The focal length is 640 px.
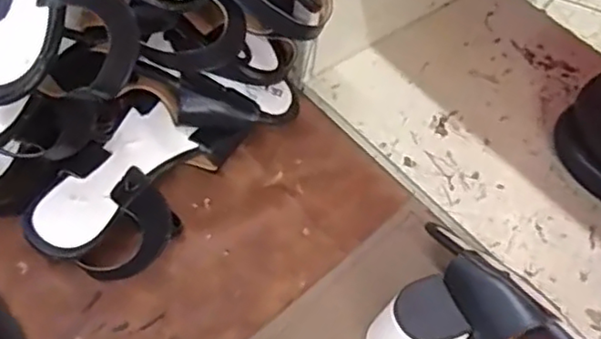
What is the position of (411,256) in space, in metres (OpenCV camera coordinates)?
(0.085, 0.067, 0.493)

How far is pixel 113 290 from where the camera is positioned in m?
0.465

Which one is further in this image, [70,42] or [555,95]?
[555,95]

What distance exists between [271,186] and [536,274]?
0.216 meters

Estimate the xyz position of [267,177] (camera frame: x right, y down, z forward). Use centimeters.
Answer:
(-2.7, 0.6, 52.9)

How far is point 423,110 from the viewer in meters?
0.572

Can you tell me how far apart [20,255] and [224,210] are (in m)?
0.153

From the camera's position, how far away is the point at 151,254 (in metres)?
0.457

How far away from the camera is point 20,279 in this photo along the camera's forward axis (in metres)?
0.461

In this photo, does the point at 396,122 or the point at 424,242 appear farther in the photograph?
the point at 396,122

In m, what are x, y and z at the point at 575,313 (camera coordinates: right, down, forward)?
(0.202, 0.106, 0.472)

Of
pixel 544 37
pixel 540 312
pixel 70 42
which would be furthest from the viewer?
pixel 544 37

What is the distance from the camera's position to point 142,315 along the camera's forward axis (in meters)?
0.457

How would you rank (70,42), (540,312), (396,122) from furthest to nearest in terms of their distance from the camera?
(396,122) → (70,42) → (540,312)

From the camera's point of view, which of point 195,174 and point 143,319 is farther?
point 195,174

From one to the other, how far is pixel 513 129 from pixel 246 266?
26.5 cm

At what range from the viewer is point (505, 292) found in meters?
0.400

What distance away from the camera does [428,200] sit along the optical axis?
1.702ft

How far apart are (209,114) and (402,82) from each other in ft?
0.626

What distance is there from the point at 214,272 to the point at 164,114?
0.431 feet

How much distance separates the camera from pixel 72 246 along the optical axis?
439mm

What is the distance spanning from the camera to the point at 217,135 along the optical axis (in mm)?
513

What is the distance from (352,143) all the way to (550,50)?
9.32 inches
